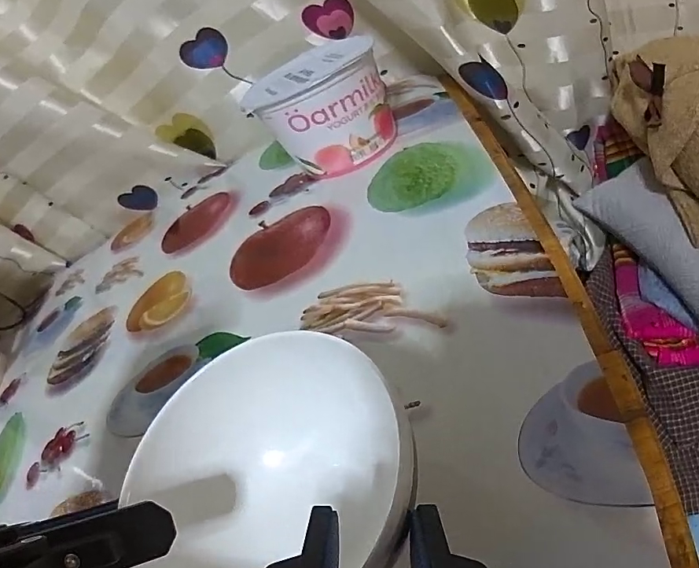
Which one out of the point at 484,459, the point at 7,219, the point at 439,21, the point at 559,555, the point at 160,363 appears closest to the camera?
the point at 559,555

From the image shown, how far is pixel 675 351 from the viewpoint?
40.0 cm

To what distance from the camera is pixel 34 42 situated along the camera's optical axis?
0.398m

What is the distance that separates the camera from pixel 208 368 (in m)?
0.177

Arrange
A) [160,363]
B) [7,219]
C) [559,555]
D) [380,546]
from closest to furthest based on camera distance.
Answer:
[380,546] → [559,555] → [160,363] → [7,219]

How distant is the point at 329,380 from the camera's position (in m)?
0.164

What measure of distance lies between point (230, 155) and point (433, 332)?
1.295 ft

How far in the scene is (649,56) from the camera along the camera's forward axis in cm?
35.7

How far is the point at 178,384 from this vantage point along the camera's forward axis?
0.287 m

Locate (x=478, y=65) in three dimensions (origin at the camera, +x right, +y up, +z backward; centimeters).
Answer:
(10.2, 18.8, -36.7)

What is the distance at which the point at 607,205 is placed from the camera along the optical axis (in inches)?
18.04

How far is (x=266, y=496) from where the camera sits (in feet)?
0.552

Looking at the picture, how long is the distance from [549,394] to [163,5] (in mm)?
478

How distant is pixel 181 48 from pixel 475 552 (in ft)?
1.629

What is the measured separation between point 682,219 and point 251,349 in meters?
0.403

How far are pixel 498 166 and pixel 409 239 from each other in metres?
0.084

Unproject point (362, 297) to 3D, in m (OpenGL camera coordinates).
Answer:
(0.007, -0.007, -0.263)

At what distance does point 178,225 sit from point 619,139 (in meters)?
0.504

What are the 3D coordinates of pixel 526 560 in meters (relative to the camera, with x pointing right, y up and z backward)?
(0.058, -0.088, -0.131)

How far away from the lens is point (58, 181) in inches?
19.59

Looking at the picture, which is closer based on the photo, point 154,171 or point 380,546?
point 380,546

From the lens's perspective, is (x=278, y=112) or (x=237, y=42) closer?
(x=278, y=112)

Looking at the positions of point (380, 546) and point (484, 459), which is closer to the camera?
point (380, 546)
